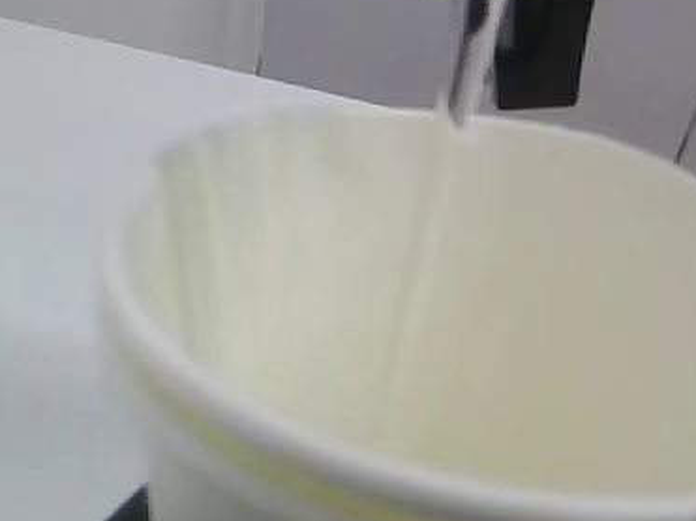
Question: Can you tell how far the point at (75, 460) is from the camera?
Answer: ~26.9 centimeters

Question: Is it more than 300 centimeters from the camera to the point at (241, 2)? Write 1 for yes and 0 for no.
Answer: 0

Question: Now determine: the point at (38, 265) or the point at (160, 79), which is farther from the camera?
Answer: the point at (160, 79)

